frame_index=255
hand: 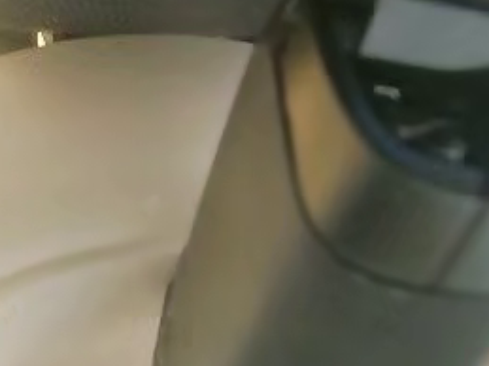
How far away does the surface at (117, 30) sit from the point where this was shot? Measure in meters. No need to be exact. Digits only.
0.07

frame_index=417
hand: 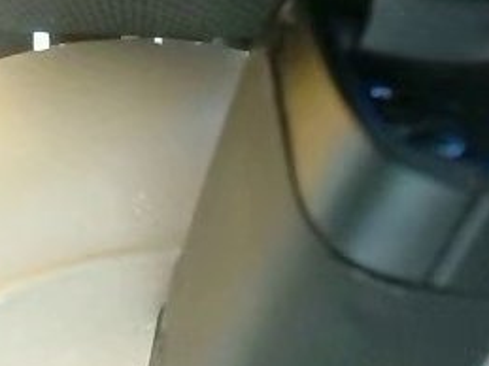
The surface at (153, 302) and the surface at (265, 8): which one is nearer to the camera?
surface at (265, 8)

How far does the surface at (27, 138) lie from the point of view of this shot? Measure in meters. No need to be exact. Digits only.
0.08

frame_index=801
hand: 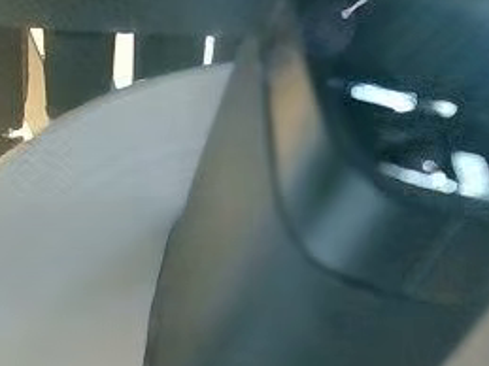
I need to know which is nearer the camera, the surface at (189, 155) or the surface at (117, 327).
surface at (189, 155)

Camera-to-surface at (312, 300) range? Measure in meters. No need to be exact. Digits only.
0.05

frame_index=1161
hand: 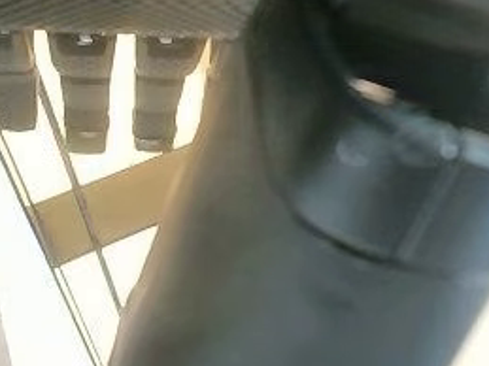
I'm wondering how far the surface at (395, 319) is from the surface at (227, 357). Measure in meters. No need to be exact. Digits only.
0.02

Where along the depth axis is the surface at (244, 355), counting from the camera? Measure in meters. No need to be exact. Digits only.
0.06

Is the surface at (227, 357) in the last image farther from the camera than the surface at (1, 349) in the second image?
no

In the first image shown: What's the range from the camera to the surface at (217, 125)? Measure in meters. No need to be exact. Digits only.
0.07

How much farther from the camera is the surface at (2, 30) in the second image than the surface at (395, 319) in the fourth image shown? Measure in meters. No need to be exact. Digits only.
0.02

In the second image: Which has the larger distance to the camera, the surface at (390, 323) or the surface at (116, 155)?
surface at (116, 155)

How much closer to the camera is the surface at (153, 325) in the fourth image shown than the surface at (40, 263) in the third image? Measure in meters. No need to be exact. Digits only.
0.04

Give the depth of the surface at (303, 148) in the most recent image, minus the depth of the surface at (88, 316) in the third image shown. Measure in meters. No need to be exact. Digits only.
-0.06

